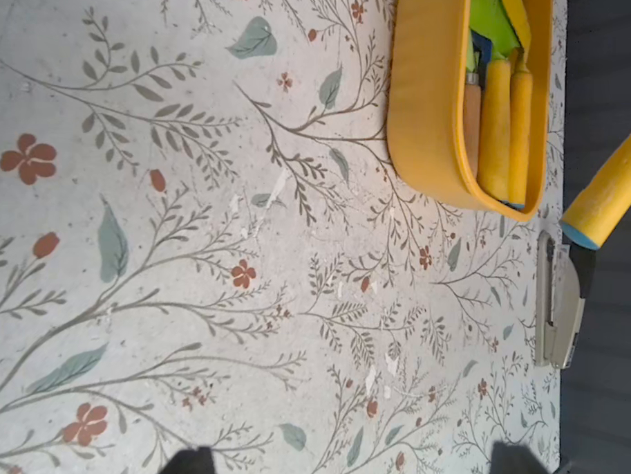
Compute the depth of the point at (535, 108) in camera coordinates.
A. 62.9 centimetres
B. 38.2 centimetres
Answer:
B
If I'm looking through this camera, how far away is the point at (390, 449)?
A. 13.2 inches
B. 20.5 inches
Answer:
A
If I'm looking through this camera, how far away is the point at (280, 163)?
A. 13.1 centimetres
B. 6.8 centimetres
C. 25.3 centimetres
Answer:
C
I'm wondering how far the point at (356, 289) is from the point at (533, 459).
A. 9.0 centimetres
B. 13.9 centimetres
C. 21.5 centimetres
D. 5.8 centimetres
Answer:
C
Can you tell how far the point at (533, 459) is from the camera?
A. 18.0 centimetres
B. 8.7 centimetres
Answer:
B
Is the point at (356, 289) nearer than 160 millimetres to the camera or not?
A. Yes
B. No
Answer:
B
